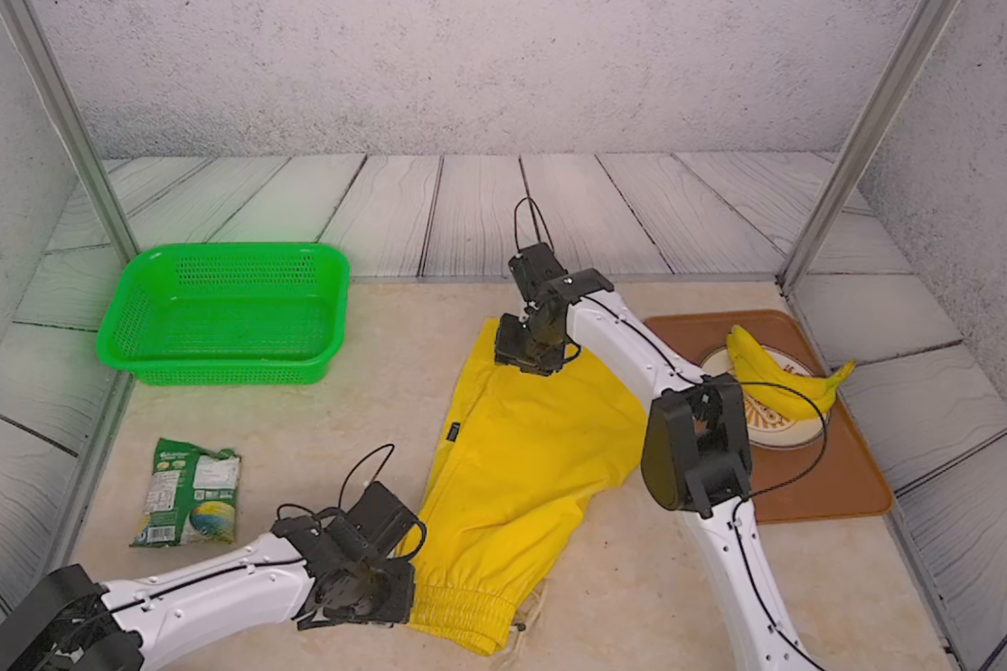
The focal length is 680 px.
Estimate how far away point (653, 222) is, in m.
1.182
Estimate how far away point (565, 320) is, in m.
0.810
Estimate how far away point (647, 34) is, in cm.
93.5
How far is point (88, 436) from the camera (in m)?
1.082
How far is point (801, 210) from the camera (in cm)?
116.2
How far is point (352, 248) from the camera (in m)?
1.216
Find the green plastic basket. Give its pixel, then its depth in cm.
(174, 314), 118.0 cm
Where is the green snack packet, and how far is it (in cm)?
(193, 494), 93.7 cm
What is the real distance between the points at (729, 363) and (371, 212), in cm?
63.1
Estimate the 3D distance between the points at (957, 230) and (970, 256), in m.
0.042
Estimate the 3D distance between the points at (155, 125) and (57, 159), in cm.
15.1
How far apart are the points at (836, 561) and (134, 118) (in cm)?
116.8
